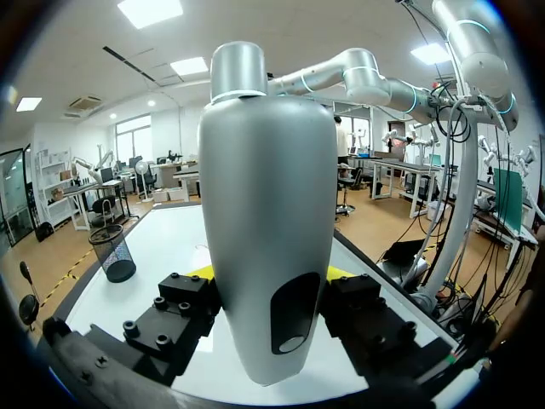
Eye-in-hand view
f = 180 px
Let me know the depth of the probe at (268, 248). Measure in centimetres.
Close to 6.2 cm.
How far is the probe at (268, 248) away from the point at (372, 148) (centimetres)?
Just about 495.5 cm.
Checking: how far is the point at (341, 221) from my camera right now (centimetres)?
Depth: 227.8 cm.
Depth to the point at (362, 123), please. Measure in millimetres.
It's 4616 mm away.
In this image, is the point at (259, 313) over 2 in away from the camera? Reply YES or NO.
YES
